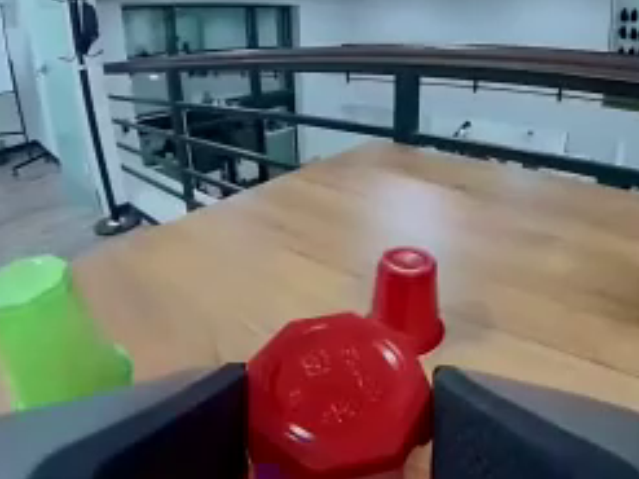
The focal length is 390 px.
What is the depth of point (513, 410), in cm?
6.6
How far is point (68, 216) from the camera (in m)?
2.395
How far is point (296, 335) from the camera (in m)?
0.096
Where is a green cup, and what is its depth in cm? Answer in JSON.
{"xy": [50, 332], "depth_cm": 15.4}
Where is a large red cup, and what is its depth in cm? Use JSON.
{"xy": [335, 449], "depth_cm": 7.7}
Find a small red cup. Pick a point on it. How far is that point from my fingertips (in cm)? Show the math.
Where the fingertips would meet: pixel (320, 368), depth ≈ 10.7 cm
Small red cup: pixel (410, 304), depth ≈ 30.4 cm
Ahead = object depth − fingertip depth = 30.4 − 10.7 = 19.7 cm
Right of the fingertips ≈ 5.9 cm
Down from the fingertips ≈ 4.3 cm
Straight-line distance = √(ahead² + right² + down²) = √(19.7² + 5.9² + 4.3²) = 21.0 cm
